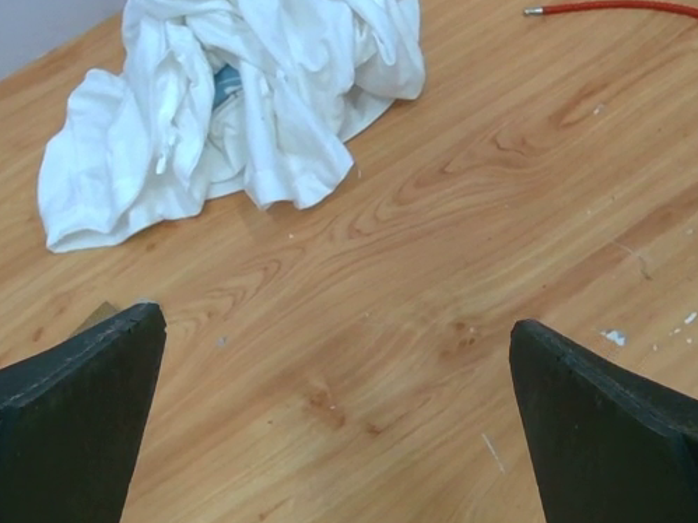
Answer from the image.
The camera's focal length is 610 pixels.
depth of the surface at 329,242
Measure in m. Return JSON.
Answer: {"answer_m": 0.398}
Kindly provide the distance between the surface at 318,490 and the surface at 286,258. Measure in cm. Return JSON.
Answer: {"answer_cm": 14.6}
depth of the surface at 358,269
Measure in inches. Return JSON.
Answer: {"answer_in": 15.2}
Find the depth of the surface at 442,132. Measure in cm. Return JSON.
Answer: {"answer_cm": 42.0}
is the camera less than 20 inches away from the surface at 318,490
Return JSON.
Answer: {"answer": true}
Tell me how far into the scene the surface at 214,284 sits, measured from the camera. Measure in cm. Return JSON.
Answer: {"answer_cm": 40.1}
